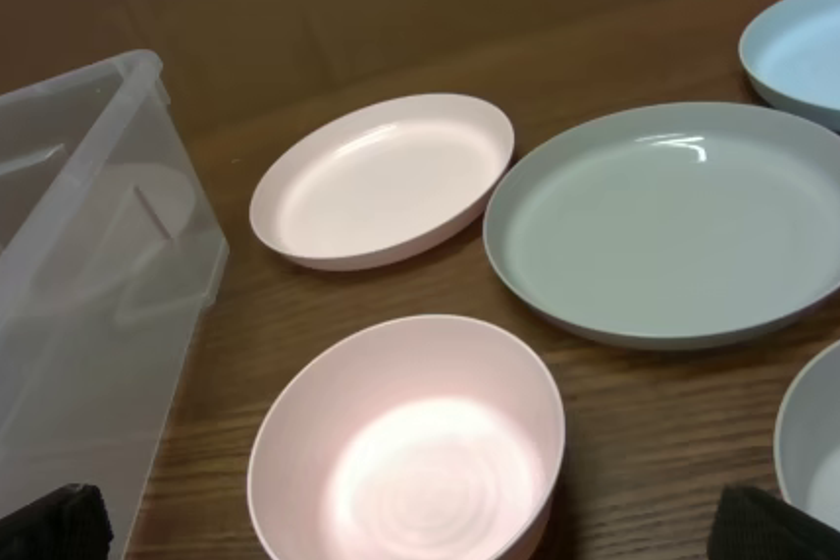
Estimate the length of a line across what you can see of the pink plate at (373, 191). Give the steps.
Physical span ≈ 18.6 cm
Edge pixels: (260, 239), (509, 126)
Apparent span = √((509 - 260)² + (239 - 126)²) = 273 px
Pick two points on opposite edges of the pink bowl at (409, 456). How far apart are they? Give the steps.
Physical span ≈ 11.6 cm
Edge pixels: (264, 423), (548, 497)
Apparent span = √((548 - 264)² + (497 - 423)²) = 293 px
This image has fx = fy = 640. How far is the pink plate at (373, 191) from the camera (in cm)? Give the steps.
Depth = focal length × physical span / apparent span = 640 × 18.6 / 273 = 43.6 cm
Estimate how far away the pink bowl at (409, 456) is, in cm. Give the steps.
Depth = focal length × physical span / apparent span = 640 × 11.6 / 293 = 25.3 cm
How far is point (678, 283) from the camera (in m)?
0.309
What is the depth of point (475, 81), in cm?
53.5
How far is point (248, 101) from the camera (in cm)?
62.2
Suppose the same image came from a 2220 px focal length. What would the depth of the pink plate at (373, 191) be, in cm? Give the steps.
Depth = focal length × physical span / apparent span = 2220 × 18.6 / 273 = 151.3 cm
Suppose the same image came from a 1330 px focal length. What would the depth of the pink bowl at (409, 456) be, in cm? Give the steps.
Depth = focal length × physical span / apparent span = 1330 × 11.6 / 293 = 52.7 cm
